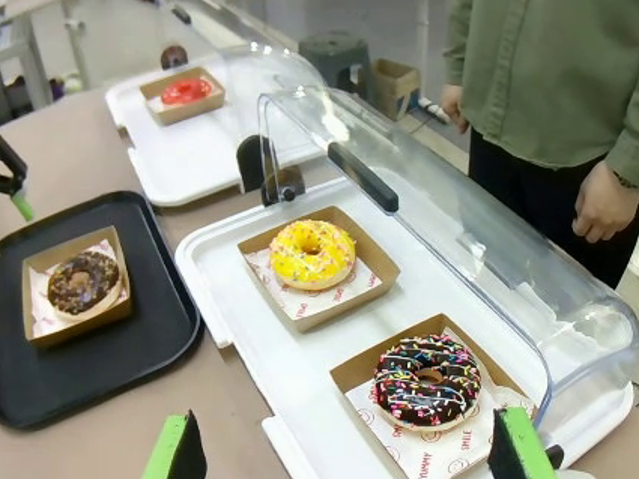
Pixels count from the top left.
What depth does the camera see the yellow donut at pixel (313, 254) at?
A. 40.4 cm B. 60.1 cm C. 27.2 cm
B

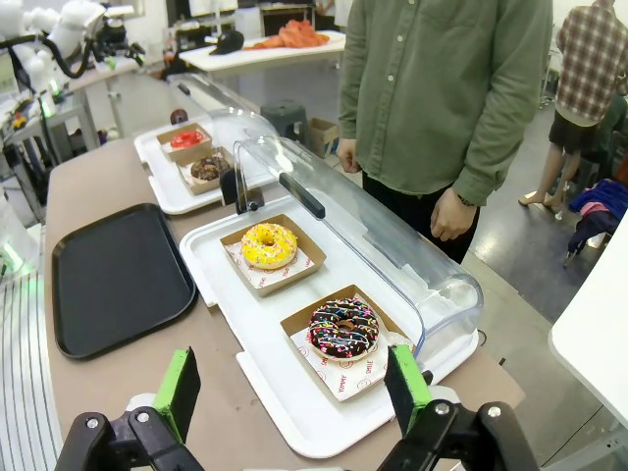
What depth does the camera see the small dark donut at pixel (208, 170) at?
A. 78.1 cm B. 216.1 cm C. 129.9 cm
A

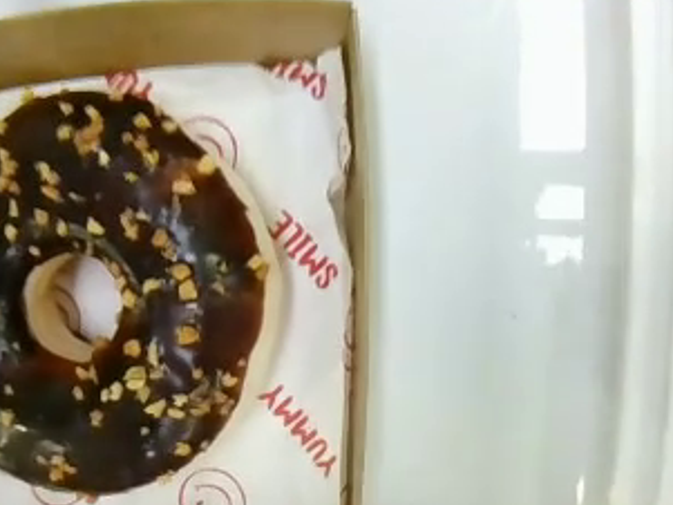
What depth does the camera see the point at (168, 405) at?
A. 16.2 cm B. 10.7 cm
A

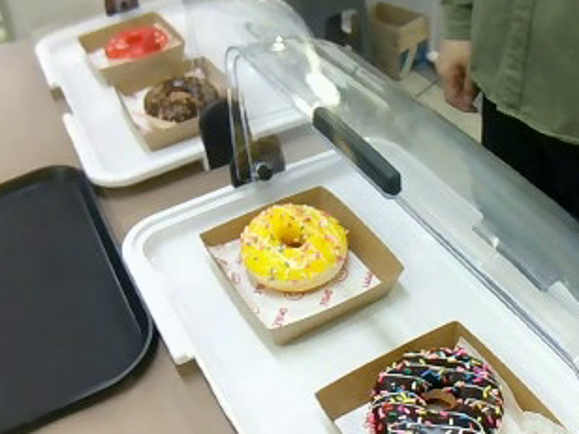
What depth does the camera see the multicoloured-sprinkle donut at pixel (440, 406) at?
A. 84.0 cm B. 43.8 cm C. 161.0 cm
B

